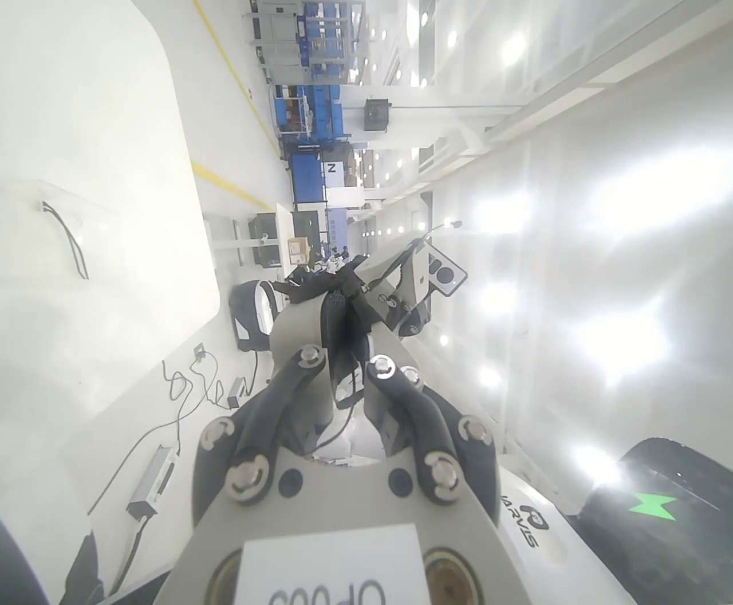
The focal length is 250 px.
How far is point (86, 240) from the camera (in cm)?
32.6
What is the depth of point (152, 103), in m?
0.480
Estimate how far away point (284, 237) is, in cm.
216.0
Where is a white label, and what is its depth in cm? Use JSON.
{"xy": [375, 566], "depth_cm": 4.7}
